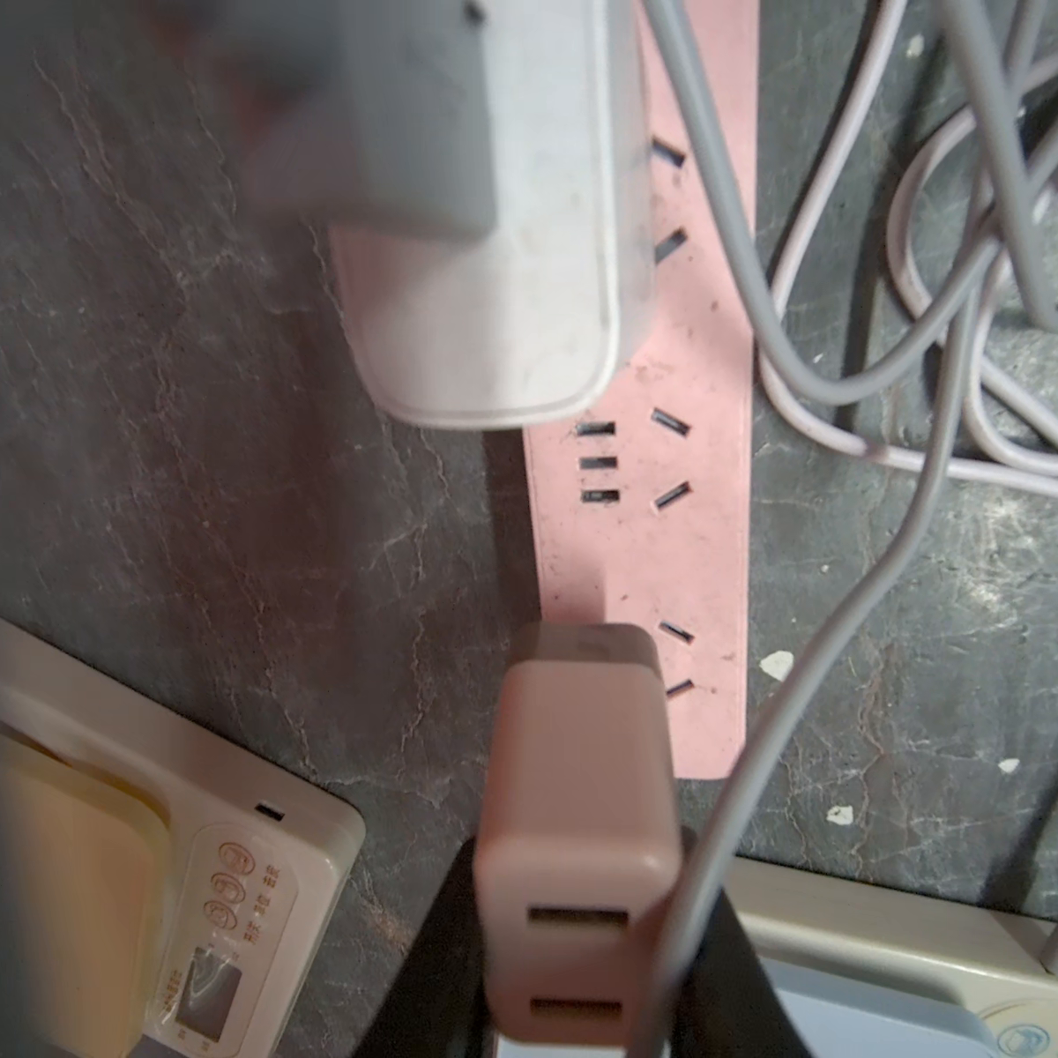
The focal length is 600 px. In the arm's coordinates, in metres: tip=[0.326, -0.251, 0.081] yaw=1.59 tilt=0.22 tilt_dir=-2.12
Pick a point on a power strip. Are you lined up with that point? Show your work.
Power strip: at (704, 549)
Where the gripper would land: (574, 861)
Gap right in the picture ≈ 0.019 m
Gap up in the picture ≈ 0.035 m
Picture right, in the arm's axes = (cos(yaw), sin(yaw)) = (cos(1.59), sin(1.59)) = (-0.019, 1.000)
Picture up, in the arm's axes = (-sin(yaw), cos(yaw)) = (-1.000, -0.019)
Move = gap right × picture right + gap up × picture up = 0.019 × (-0.019, 1.000) + 0.035 × (-1.000, -0.019) = (-0.035, 0.018) m
Goal = tip + move = (0.326, -0.251) + (-0.035, 0.018) = (0.291, -0.233) m
Distance to move = √((-0.035)² + 0.018²) = 0.039 m
Lined up (within 0.02 m)? 0.039 ≥ 0.02, so no
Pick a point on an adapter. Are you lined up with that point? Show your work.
Adapter: at (577, 761)
Where the gripper would land: (574, 861)
Gap right in the picture ≈ 0.001 m
Gap up in the picture ≈ 0.026 m
Picture right, in the arm's axes = (cos(yaw), sin(yaw)) = (cos(1.59), sin(1.59)) = (-0.019, 1.000)
Picture up, in the arm's axes = (-sin(yaw), cos(yaw)) = (-1.000, -0.019)
Move = gap right × picture right + gap up × picture up = 0.001 × (-0.019, 1.000) + 0.026 × (-1.000, -0.019) = (-0.026, 0.001) m
Goal = tip + move = (0.326, -0.251) + (-0.026, 0.001) = (0.300, -0.250) m
Distance to move = √((-0.026)² + 0.001²) = 0.026 m
Lined up (within 0.02 m)? 0.026 ≥ 0.02, so no
